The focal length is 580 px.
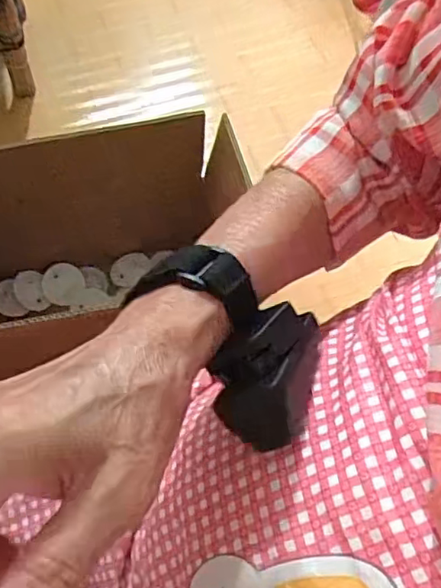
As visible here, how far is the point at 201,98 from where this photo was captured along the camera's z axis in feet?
4.06

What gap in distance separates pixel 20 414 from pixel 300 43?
4.244 ft

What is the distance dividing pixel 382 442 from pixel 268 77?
1176 mm

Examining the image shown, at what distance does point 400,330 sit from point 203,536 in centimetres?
12.4

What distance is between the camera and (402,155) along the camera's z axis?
29.8cm

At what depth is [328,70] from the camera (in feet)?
4.39

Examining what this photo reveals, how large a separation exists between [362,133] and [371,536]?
192 mm

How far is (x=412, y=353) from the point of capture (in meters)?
0.24

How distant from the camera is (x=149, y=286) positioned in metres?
0.25

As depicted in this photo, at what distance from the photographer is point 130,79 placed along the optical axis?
1223mm

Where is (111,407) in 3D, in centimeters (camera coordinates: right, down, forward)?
(-3.5, 3.6, 18.4)

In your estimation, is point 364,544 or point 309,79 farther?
point 309,79

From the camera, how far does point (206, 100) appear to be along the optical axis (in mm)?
1237

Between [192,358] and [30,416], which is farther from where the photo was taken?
[192,358]

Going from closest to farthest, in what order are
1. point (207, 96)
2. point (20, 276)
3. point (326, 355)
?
point (326, 355)
point (20, 276)
point (207, 96)

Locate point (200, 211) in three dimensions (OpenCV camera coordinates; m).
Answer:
(-0.034, -0.134, 0.954)

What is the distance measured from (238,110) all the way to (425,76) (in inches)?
39.98

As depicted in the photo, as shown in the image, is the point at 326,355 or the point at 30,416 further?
the point at 326,355

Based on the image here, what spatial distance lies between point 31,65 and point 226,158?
21.28 inches

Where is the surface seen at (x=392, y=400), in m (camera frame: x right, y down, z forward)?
(0.066, 0.041, 0.231)

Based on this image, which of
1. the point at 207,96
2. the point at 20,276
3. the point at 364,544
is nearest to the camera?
the point at 364,544

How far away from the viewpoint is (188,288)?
23.2cm

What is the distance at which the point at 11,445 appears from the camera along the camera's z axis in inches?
6.42
